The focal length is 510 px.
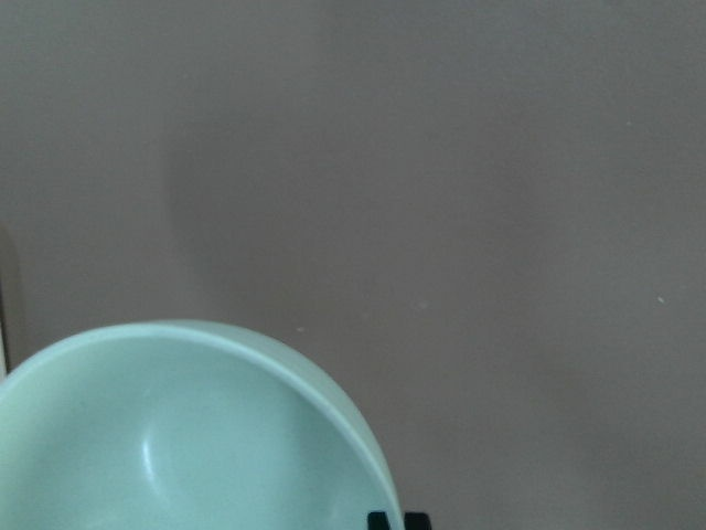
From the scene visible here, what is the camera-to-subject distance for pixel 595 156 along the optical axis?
26.5cm

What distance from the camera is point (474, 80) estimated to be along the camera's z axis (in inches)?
10.82

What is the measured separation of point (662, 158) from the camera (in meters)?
0.257

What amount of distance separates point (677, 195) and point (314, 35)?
213mm

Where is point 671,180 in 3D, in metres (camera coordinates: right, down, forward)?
(0.160, -0.042, 0.257)

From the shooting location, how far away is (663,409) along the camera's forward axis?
27.1 centimetres

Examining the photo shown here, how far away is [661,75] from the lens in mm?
252

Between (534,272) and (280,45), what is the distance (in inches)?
7.69

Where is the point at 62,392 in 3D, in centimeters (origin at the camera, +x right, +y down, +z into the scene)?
(-10.9, 4.8, 19.0)

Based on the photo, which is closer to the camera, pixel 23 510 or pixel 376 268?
pixel 23 510

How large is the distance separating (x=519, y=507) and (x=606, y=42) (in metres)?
0.259

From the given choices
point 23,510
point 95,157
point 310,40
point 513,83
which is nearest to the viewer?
point 23,510

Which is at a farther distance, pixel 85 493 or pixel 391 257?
pixel 391 257

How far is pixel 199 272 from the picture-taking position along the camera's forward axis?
1.093 ft

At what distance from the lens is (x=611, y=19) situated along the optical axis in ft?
0.835

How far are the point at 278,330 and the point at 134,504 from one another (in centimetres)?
14.1

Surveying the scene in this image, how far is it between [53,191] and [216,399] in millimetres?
240

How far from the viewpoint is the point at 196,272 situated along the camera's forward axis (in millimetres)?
333

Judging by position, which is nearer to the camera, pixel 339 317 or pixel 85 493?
pixel 85 493

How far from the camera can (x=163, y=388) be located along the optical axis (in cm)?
20.1

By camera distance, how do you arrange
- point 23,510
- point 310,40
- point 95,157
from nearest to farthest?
point 23,510 < point 310,40 < point 95,157

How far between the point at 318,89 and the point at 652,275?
0.685ft

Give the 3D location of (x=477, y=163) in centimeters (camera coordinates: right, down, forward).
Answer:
(6.7, -5.5, 28.0)
